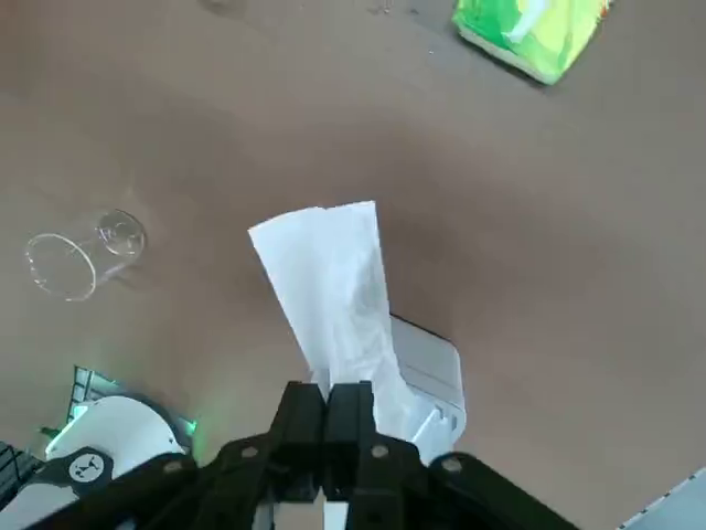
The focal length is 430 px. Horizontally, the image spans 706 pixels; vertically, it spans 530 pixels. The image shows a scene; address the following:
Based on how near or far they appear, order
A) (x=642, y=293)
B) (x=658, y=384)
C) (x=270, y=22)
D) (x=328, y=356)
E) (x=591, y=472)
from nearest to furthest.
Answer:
(x=328, y=356)
(x=270, y=22)
(x=642, y=293)
(x=658, y=384)
(x=591, y=472)

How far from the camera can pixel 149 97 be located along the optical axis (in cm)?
44.7

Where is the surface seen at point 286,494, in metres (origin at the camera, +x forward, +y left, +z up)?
(0.112, 0.019, -0.059)

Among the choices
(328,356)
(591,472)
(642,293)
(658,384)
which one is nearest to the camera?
(328,356)

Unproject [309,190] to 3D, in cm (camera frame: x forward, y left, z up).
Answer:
(45.7, 5.0, 8.5)

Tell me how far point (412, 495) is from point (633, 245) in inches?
16.74

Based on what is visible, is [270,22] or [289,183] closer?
[270,22]

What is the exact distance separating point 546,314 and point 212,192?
1.294 feet

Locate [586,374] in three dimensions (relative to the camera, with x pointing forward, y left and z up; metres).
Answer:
(0.487, -0.264, -0.121)

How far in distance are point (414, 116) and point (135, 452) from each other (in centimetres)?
55.5

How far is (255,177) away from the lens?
462mm

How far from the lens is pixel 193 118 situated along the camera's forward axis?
1.469ft

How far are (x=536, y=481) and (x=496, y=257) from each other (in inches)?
13.06

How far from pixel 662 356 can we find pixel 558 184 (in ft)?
0.757

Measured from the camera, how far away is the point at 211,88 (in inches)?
17.02

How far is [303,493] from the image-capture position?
113mm

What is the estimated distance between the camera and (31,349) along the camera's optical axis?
63.5cm

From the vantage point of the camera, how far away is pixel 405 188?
1.437 feet

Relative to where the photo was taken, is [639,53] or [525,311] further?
[525,311]

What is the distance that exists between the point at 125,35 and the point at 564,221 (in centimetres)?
47.9

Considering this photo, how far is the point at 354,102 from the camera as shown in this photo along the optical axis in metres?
0.413

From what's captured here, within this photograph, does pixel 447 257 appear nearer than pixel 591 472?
Yes

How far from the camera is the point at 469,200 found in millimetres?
432
